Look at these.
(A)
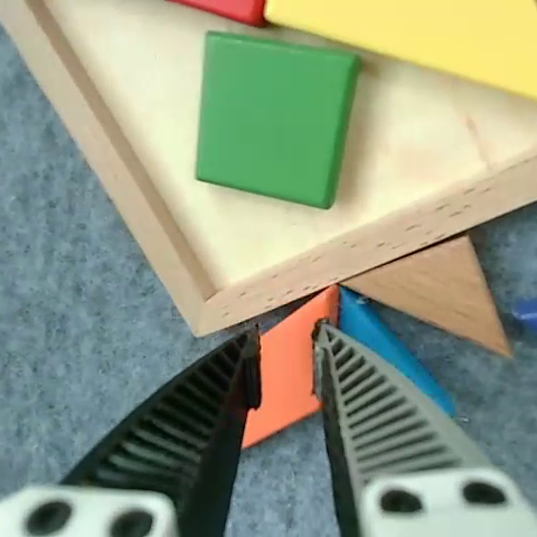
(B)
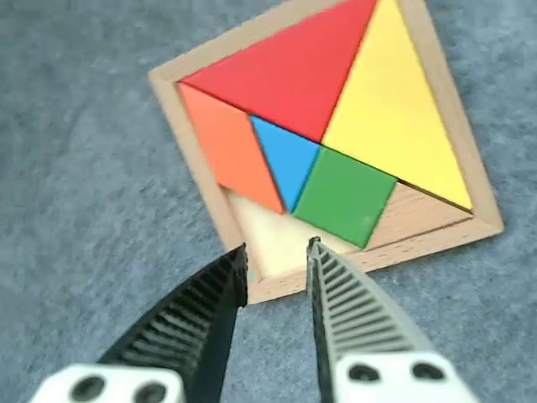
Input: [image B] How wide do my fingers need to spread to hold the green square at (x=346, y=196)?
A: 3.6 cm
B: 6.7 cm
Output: A
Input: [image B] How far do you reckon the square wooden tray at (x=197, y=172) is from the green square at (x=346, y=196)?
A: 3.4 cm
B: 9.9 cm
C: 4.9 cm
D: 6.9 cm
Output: D
